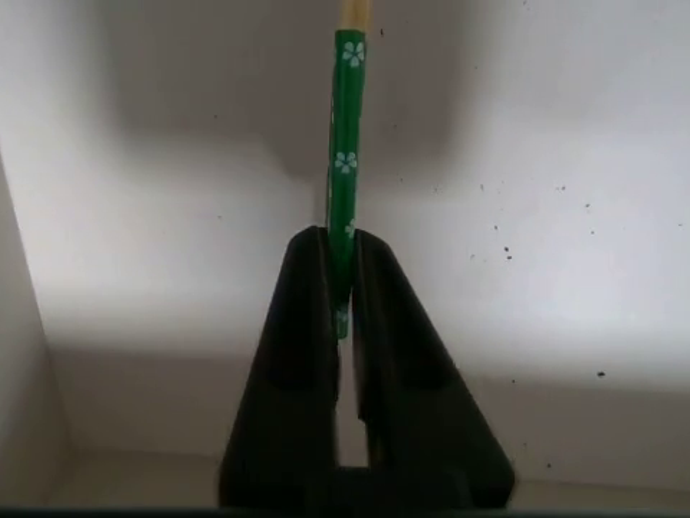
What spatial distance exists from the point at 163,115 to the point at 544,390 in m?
0.174

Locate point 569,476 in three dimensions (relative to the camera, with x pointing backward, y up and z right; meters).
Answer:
(-0.228, -0.102, 0.104)

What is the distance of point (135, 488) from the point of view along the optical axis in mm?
193

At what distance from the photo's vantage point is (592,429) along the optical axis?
0.693ft

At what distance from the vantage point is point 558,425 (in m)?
0.207

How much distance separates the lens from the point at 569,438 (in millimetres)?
212

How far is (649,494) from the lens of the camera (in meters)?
0.226

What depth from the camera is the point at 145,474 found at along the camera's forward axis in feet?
0.649

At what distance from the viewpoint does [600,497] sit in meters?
0.219

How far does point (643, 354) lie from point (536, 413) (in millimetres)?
46

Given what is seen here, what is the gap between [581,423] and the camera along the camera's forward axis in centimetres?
20.8

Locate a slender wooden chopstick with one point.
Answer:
(347, 130)

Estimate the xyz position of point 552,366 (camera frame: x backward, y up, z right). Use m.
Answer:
(-0.187, -0.041, 0.079)
